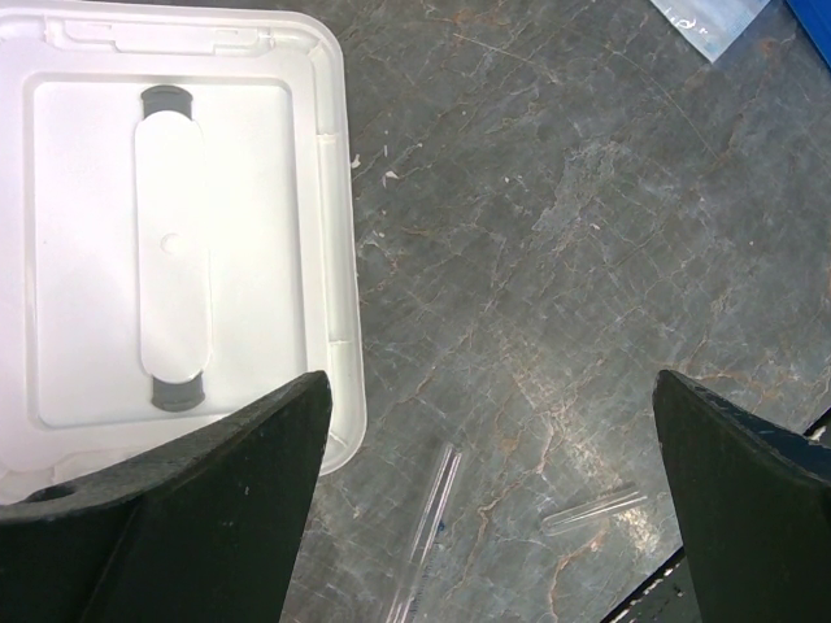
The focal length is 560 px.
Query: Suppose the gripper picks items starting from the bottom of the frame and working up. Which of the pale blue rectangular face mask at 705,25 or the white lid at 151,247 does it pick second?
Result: The pale blue rectangular face mask
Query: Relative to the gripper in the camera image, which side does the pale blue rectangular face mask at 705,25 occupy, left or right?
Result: Right
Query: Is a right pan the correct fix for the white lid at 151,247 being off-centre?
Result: No
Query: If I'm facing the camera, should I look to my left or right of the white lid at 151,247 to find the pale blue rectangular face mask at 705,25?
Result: Left
